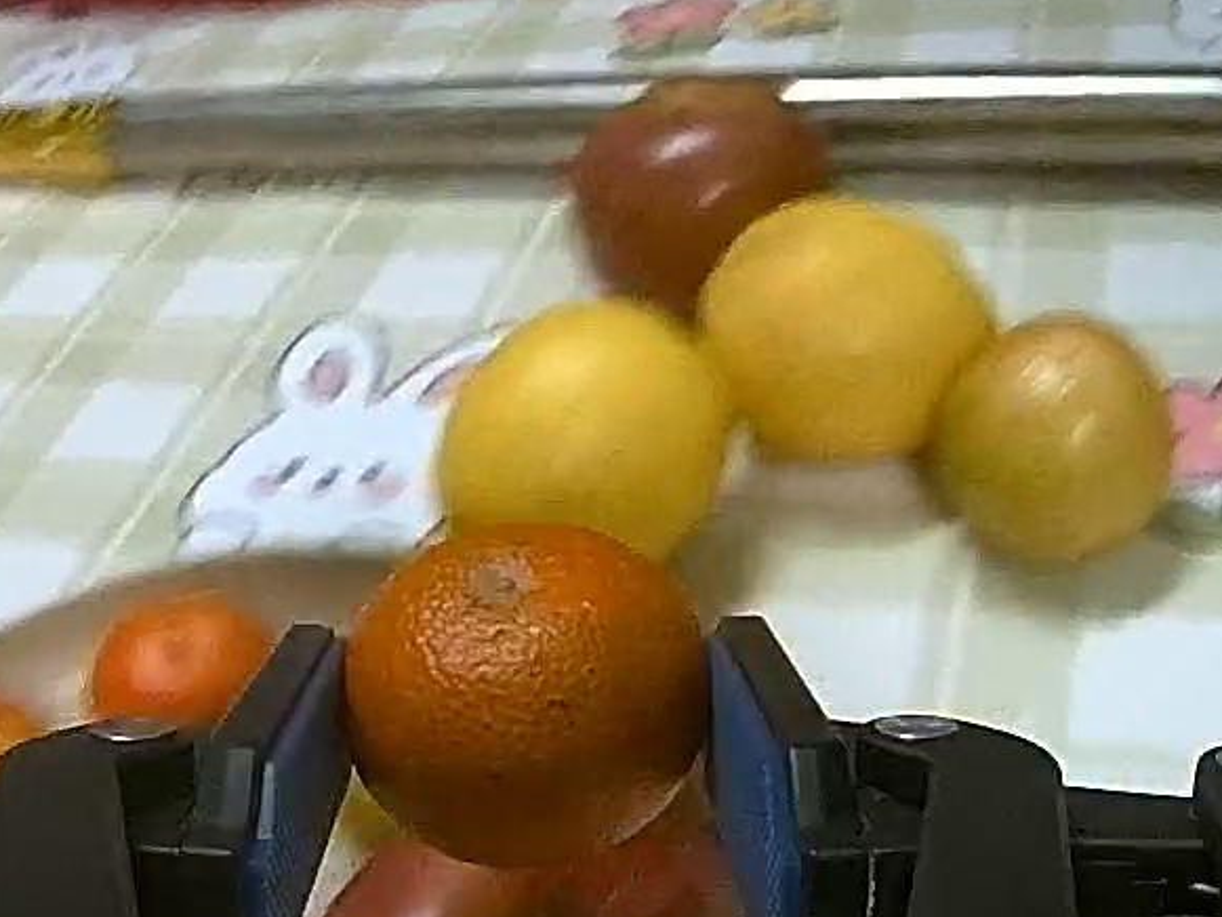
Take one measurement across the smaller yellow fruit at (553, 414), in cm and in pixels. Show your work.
Actual span ≈ 5.4 cm
Opposite edges: (454, 398), (728, 443)
Span in the image = √((728 − 454)² + (443 − 398)²) = 278 px
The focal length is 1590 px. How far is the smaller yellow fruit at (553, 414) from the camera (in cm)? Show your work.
Distance = focal length × actual span / span in the image = 1590 × 5.4 / 278 = 30.9 cm
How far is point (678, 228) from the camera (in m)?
0.351
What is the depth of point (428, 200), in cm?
47.2
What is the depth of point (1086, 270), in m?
0.369
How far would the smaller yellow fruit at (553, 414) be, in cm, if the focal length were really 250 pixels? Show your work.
Distance = focal length × actual span / span in the image = 250 × 5.4 / 278 = 4.9 cm
